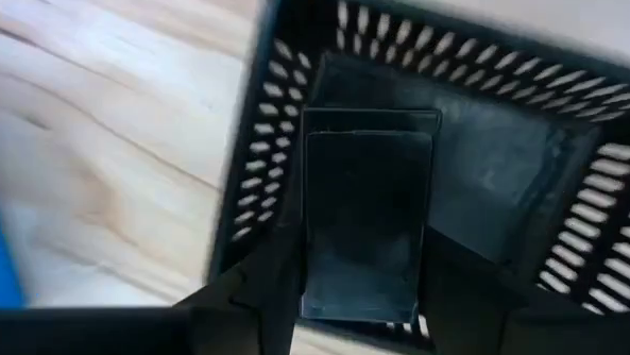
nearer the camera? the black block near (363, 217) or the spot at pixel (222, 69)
the black block near (363, 217)

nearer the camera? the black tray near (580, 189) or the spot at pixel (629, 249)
the spot at pixel (629, 249)

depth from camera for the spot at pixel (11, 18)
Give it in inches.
6.2 in

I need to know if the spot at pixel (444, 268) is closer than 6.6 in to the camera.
yes

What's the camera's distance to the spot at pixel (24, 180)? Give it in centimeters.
17.4 cm

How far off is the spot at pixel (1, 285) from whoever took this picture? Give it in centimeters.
18.3 cm

